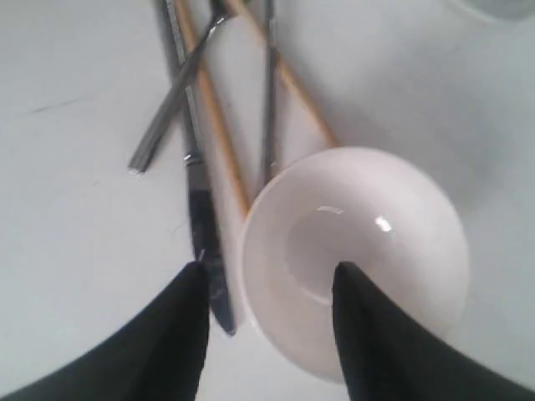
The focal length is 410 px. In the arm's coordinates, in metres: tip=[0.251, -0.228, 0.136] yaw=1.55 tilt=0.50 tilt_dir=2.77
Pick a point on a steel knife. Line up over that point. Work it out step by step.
Steel knife: at (205, 235)
Going straight down, the gripper lands at: (241, 267)
Offset right in the picture: about -0.015 m
Offset up in the picture: about 0.014 m
Picture right, in the arm's axes = (cos(yaw), sin(yaw)) = (cos(1.55), sin(1.55)) = (0.021, 1.000)
Picture up, in the arm's axes = (-sin(yaw), cos(yaw)) = (-1.000, 0.021)
Move = offset right * picture right + offset up * picture up = -0.015 * (0.021, 1.000) + 0.014 * (-1.000, 0.021) = (-0.014, -0.015) m
New position = tip + move = (0.251, -0.228) + (-0.014, -0.015) = (0.237, -0.243) m
Distance to move = sqrt((-0.014)^2 + (-0.015)^2) = 0.021 m
Lined up before moving (within 0.02 m)? 0.021 >= 0.02, so no
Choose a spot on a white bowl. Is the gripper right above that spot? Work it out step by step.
White bowl: at (359, 251)
Going straight down, the gripper lands at: (241, 267)
Offset right in the picture: about 0.070 m
Offset up in the picture: about 0.005 m
Picture right, in the arm's axes = (cos(yaw), sin(yaw)) = (cos(1.55), sin(1.55)) = (0.021, 1.000)
Picture up, in the arm's axes = (-sin(yaw), cos(yaw)) = (-1.000, 0.021)
Move = offset right * picture right + offset up * picture up = 0.070 * (0.021, 1.000) + 0.005 * (-1.000, 0.021) = (-0.004, 0.070) m
New position = tip + move = (0.251, -0.228) + (-0.004, 0.070) = (0.247, -0.158) m
Distance to move = sqrt((-0.004)^2 + 0.070^2) = 0.070 m
Lined up (within 0.02 m)? 0.070 >= 0.02, so no
